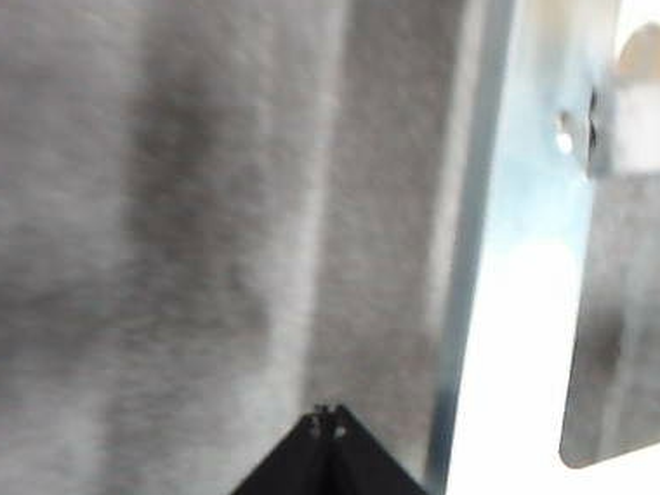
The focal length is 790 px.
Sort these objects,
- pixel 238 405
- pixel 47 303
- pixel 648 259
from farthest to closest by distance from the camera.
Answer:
pixel 648 259
pixel 238 405
pixel 47 303

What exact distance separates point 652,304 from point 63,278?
0.168 meters

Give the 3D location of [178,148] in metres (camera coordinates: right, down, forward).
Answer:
(-0.026, -0.017, 0.134)

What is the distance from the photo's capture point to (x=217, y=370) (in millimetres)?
146

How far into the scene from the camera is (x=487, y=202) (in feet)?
0.498

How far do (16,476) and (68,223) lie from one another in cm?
4.2

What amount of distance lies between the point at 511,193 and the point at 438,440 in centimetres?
5.3

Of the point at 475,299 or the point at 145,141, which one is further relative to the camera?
the point at 475,299

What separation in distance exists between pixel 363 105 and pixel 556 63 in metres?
0.038

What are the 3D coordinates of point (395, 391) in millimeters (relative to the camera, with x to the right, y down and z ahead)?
(15, 32, 176)

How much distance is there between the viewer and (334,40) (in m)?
0.150

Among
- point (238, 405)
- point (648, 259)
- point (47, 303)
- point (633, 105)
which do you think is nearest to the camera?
point (47, 303)

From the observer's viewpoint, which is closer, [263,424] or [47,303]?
[47,303]

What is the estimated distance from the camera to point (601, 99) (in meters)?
0.172

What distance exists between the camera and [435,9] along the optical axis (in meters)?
0.165

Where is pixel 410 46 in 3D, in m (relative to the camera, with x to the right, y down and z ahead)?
(0.016, -0.041, 0.162)

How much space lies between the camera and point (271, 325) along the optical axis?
152 millimetres

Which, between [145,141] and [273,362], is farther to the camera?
[273,362]

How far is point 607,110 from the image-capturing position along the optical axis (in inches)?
6.91

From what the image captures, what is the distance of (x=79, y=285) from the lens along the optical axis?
12.7cm

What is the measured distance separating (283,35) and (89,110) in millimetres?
39

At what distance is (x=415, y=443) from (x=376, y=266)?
0.047m

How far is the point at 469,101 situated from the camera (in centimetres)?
17.6
